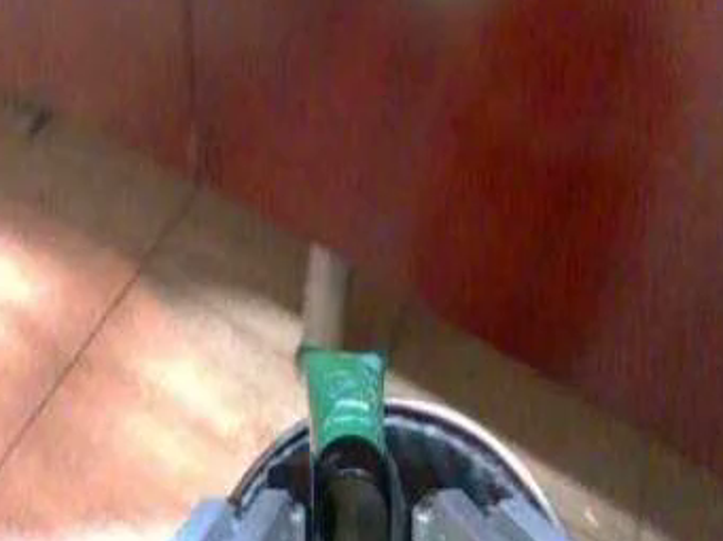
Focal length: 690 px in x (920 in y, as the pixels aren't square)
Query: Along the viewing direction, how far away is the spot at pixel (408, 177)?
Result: Depth: 528 millimeters.
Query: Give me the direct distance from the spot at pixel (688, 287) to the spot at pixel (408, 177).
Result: It comes to 200 millimeters.
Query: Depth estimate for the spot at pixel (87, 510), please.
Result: The camera is 635 millimeters from the spot at pixel (87, 510).
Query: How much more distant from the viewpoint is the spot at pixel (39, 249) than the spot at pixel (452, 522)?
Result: Looks like 628 millimeters.
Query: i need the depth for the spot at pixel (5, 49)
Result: About 648 millimeters from the camera.
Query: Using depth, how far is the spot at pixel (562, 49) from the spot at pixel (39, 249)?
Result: ~617 millimeters
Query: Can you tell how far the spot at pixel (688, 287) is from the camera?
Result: The depth is 477 millimeters.
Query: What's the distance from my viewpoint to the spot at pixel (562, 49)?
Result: Approximately 437 millimeters.
